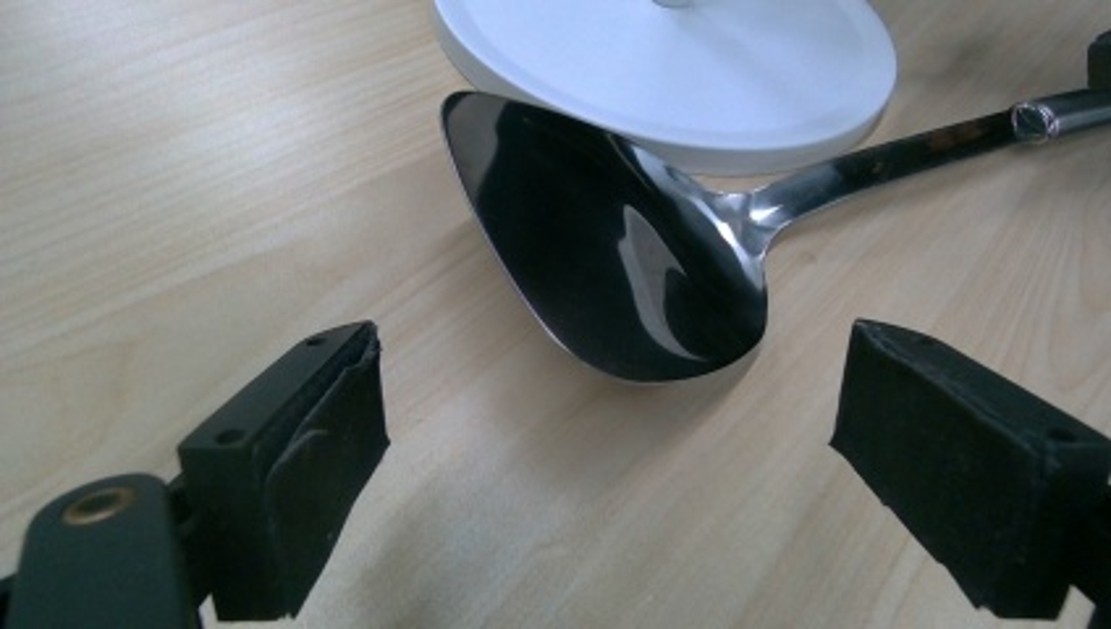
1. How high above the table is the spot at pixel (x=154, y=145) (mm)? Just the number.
0
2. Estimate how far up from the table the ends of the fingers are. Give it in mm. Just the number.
39
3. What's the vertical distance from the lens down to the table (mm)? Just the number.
136
